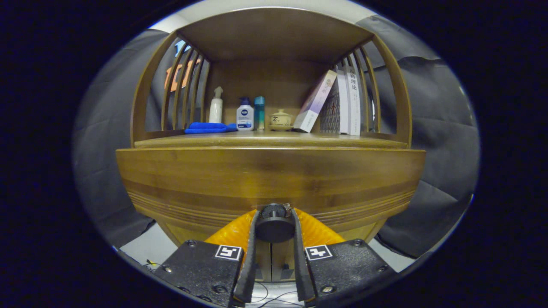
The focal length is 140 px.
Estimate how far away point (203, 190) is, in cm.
14.2
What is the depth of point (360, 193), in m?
0.16
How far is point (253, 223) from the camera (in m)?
0.11
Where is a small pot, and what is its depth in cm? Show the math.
Location: (280, 119)
Edge pixels: (270, 117), (292, 117)
Size in pixels = 292 − 270 = 22 px
Actual size ≈ 7.3 cm
Depth = focal length × actual size ÷ size in pixels = 140 × 7.3 ÷ 22 = 46.5 cm
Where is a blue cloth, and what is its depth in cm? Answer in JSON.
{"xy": [198, 131], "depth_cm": 34.3}
